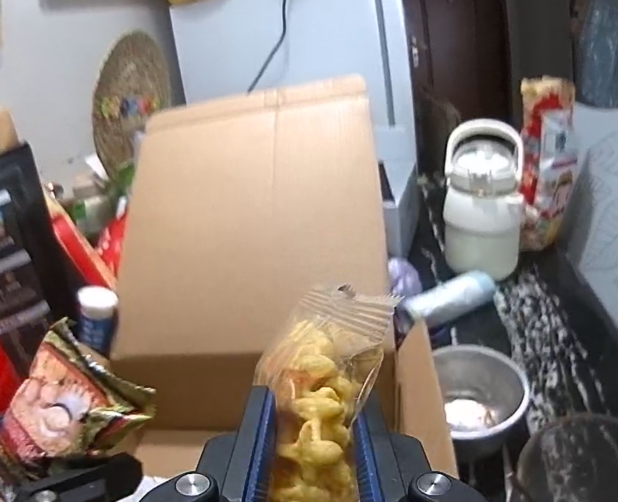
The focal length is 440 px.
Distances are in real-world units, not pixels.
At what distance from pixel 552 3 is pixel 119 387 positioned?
331.4 cm

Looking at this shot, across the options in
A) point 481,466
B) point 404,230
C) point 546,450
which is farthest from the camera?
point 404,230

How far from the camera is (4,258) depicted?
1.012 ft

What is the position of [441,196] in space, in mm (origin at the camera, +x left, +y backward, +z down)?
(-248, -799, -104)

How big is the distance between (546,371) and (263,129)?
0.35 meters

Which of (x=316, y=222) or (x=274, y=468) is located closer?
(x=274, y=468)

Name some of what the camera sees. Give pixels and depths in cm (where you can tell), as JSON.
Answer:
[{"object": "white kettle", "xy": [483, 210], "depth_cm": 47.1}, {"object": "cereal packet", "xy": [64, 410], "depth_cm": 13.9}, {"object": "dark marble counter", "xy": [544, 310], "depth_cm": 45.2}, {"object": "clear-wrapped waffle", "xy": [315, 425]}, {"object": "box", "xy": [250, 238], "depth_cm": 35.1}, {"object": "steel bowl", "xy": [476, 399], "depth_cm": 33.8}]

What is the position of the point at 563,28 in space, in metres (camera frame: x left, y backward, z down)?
(-1.671, -2.301, -1.513)

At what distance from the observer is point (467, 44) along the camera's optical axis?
3.24 m

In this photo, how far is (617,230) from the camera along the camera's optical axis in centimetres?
50.3

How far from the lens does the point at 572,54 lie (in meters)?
2.28

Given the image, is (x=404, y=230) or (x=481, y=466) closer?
(x=481, y=466)

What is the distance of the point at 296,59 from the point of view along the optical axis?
2.886 feet

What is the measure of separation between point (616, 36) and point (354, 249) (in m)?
1.93

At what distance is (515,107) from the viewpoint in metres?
3.26

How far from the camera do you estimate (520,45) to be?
2.95 meters

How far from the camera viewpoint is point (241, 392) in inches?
13.19

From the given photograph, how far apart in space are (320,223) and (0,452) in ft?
0.89
